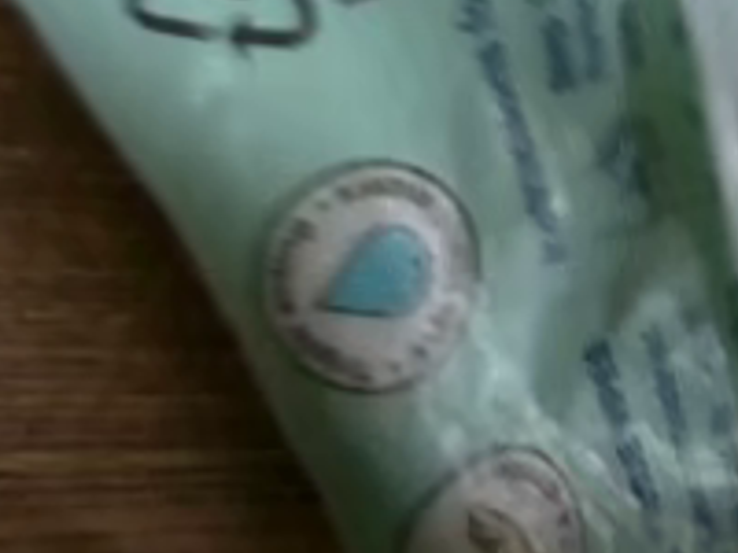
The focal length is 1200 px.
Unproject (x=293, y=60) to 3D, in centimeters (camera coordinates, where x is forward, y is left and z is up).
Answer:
(6.0, 0.3, 1.1)

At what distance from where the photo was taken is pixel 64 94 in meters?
0.092

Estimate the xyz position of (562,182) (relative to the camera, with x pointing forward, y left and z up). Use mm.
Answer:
(66, -11, 5)

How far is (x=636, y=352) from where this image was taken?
0.072 meters

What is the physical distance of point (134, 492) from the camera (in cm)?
10.1

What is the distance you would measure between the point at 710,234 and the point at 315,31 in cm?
2.7

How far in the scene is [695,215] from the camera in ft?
0.227

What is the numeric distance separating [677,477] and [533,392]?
13 millimetres

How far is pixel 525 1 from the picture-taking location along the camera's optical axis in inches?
2.42

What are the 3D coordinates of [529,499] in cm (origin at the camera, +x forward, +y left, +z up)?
(7.2, -1.0, -1.3)

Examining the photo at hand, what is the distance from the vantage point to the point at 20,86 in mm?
91

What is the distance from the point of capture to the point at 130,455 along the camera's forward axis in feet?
0.329

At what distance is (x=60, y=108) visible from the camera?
3.62 inches

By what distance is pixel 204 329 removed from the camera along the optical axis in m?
0.099

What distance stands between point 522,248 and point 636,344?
0.011 m
